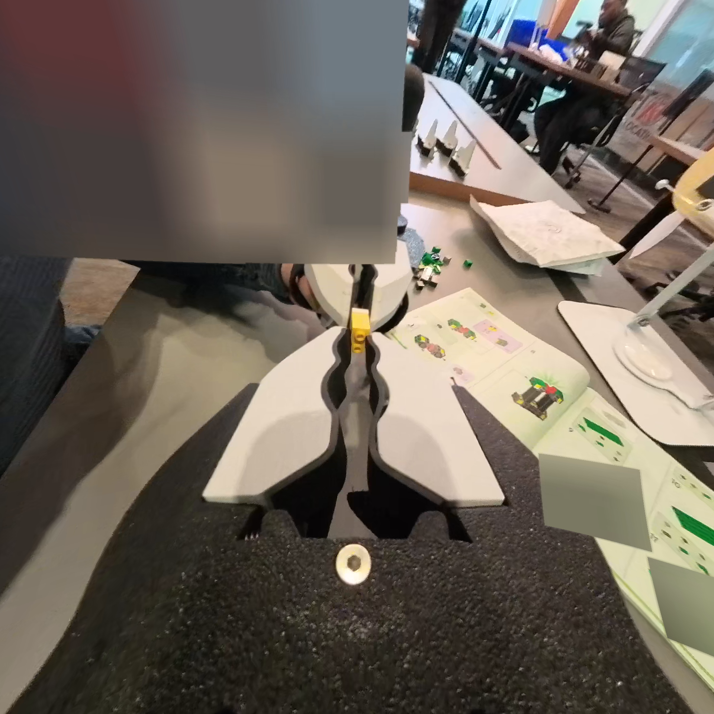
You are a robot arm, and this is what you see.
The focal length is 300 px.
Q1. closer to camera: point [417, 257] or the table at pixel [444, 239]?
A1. point [417, 257]

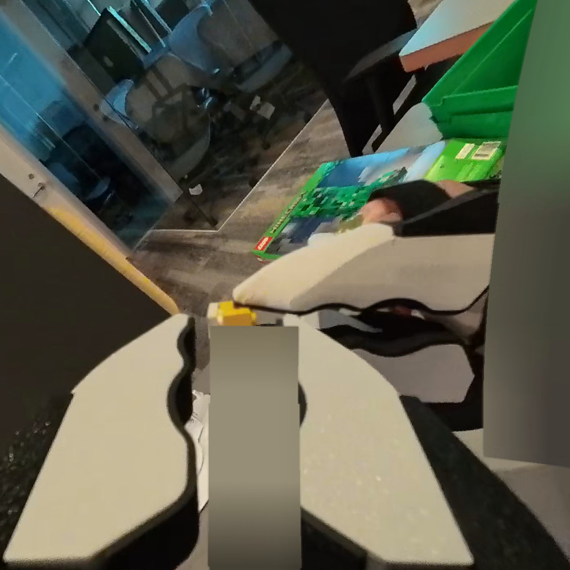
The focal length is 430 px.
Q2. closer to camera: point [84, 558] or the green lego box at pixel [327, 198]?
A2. point [84, 558]

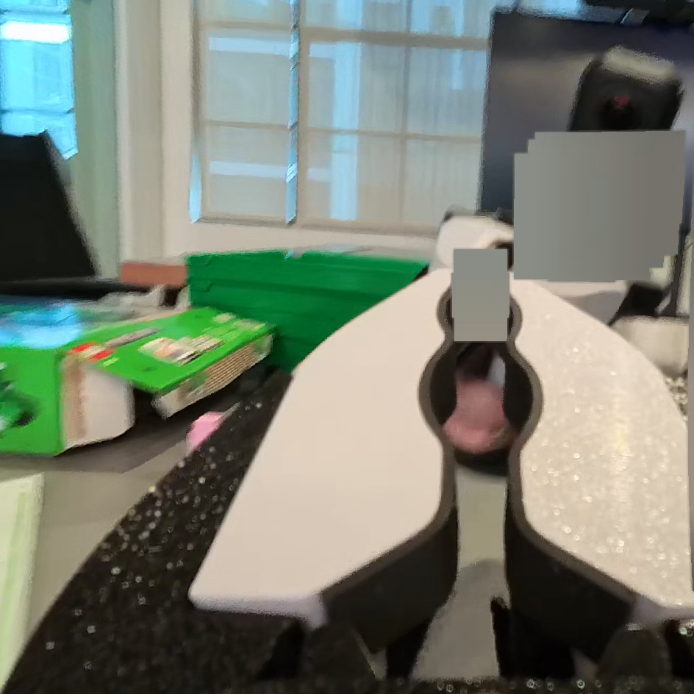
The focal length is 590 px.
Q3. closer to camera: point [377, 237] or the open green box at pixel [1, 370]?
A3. open green box at pixel [1, 370]

